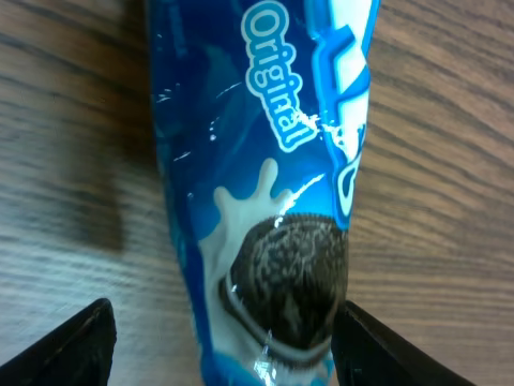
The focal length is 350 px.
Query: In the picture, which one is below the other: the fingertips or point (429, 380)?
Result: Point (429, 380)
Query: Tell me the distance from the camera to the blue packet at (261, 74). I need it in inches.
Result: 2.8
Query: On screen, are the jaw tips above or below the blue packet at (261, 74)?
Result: Below
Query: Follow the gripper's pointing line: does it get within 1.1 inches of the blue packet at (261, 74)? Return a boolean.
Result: False
